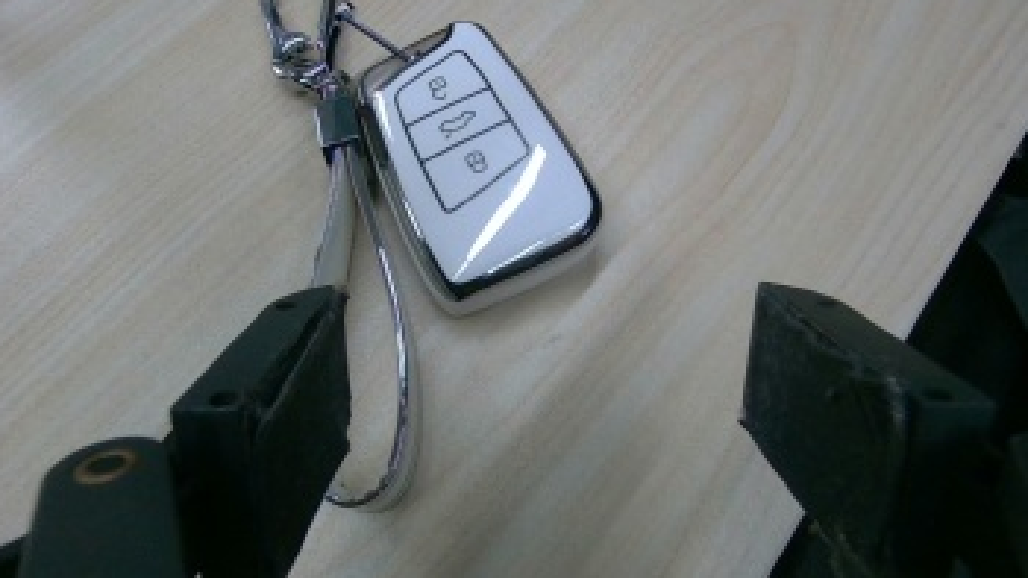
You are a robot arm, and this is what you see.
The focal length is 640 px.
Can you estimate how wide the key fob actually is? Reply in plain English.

The real-world width of the key fob is close to 0.039 metres.

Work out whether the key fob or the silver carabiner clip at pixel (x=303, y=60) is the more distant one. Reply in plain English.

Comparing how far the key fob and the silver carabiner clip at pixel (x=303, y=60) are from the camera, the farther is the silver carabiner clip.

